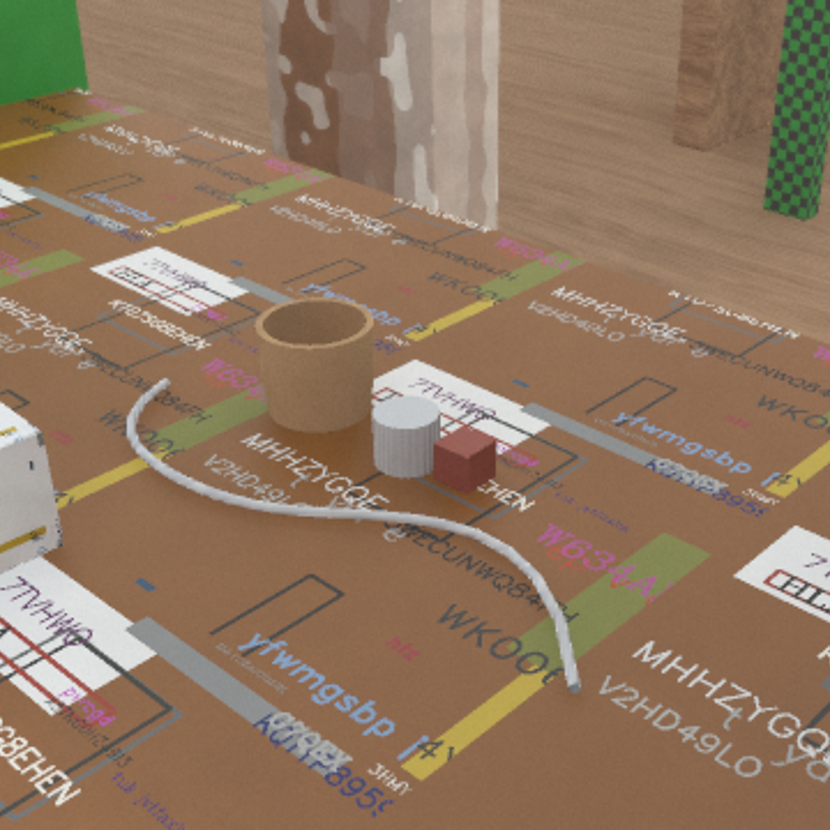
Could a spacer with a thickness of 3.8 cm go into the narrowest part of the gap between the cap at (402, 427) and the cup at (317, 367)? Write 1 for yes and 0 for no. 0
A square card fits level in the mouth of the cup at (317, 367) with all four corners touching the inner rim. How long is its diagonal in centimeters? 5.3 cm
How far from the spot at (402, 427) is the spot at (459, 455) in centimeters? 3.2 cm
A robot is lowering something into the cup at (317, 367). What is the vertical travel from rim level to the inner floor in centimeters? 4.5 cm
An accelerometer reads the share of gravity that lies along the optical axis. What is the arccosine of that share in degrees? 60°
